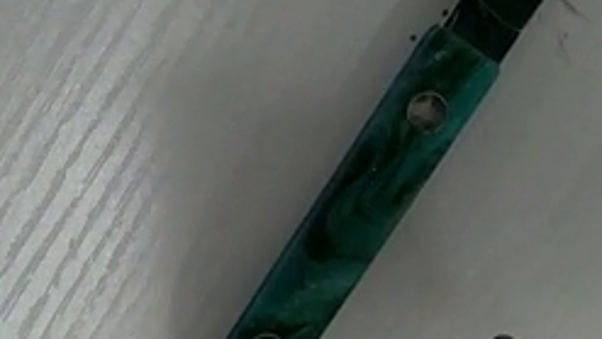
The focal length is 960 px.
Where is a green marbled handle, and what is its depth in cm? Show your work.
Pixel: (444, 79)
Edge pixels: (257, 294), (318, 335)
Apparent size = √((318 − 257)² + (335 − 294)²) = 73 px
True size ≈ 1.2 cm
Depth = focal length × true size / apparent size = 960 × 1.2 / 73 = 15.8 cm
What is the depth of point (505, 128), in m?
0.153
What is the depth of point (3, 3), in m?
0.148
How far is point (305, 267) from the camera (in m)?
0.154
